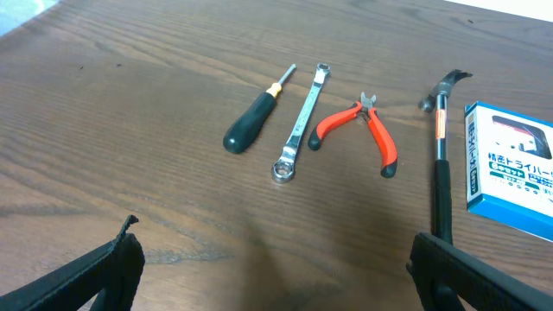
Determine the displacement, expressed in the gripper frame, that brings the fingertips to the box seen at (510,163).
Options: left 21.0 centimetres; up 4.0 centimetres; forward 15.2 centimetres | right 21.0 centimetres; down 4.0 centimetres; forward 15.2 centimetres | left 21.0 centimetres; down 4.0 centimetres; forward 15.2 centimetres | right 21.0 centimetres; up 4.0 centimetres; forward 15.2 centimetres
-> right 21.0 centimetres; down 4.0 centimetres; forward 15.2 centimetres
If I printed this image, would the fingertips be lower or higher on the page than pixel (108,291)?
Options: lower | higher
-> higher
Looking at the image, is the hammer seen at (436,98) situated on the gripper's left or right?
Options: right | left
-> right
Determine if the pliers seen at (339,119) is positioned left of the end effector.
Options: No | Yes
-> No
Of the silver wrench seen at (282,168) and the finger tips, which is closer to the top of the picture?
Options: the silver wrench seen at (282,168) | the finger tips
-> the silver wrench seen at (282,168)
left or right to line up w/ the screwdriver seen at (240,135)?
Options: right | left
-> left
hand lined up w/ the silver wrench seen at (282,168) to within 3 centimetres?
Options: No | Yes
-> No
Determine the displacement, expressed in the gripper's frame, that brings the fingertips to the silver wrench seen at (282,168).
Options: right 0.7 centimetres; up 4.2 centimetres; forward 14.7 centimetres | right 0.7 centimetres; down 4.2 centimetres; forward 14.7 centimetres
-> right 0.7 centimetres; down 4.2 centimetres; forward 14.7 centimetres
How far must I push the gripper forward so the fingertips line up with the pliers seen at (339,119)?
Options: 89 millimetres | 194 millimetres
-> 194 millimetres
